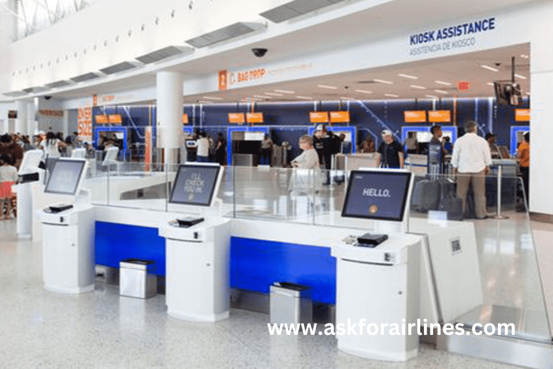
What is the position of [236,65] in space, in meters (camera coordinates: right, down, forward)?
(-1.10, -3.29, 19.19)

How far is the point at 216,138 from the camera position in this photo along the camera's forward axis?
115ft

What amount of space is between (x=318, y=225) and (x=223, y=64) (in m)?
13.8

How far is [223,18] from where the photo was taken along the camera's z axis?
16766 millimetres

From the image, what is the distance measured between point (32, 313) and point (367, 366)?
316cm

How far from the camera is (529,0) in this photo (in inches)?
418

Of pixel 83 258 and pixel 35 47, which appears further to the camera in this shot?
pixel 35 47

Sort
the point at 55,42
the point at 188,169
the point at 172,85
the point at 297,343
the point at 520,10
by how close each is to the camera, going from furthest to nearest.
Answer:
the point at 55,42
the point at 172,85
the point at 520,10
the point at 188,169
the point at 297,343

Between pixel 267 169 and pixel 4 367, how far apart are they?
3.40 m

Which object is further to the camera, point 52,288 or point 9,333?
point 52,288

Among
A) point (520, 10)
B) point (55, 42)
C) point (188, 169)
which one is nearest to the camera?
point (188, 169)

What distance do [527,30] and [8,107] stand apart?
38522mm

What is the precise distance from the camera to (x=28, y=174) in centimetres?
1209

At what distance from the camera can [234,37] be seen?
1530 cm

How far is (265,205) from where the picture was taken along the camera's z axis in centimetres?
662

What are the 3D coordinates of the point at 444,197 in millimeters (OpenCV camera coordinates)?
(1344, 106, 5535)

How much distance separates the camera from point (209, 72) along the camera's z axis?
21.0 metres

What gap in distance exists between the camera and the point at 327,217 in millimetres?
6027

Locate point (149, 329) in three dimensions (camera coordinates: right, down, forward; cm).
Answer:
(-103, 117, 559)

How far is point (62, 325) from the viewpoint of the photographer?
18.6 ft

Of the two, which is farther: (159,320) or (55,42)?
(55,42)

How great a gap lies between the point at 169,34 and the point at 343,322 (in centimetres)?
1609

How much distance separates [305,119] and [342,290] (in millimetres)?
27238
